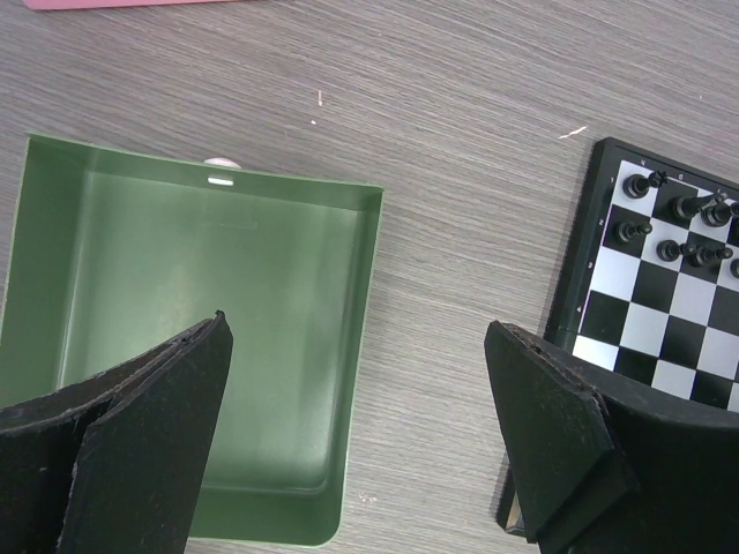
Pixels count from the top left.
The green tray at (134, 245) is located 20.3 centimeters from the end effector's fingertips.
Horizontally, the black pawn at (671, 251) is offset from the gripper to the right.
The axial distance from the jaws to the black pawn at (671, 251) is 13.5 centimeters.
